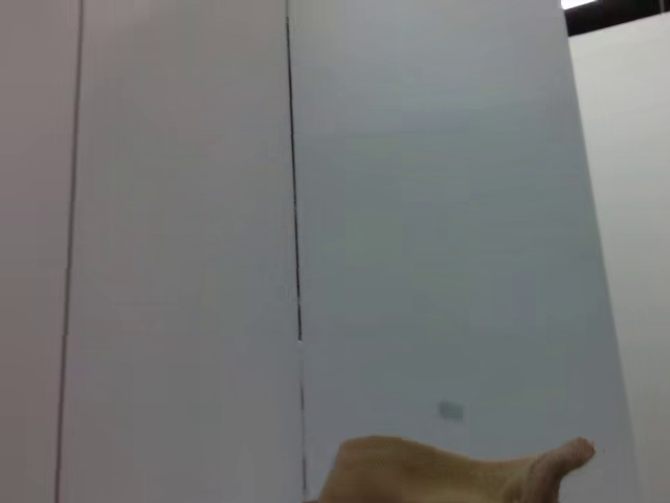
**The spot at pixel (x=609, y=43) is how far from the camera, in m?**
1.67

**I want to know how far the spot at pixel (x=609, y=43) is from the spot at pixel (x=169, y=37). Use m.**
1.35

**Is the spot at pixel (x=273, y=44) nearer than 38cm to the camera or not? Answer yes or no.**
No

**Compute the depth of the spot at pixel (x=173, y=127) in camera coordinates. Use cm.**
70

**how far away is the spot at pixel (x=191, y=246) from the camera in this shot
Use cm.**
70

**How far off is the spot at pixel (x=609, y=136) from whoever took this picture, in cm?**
161

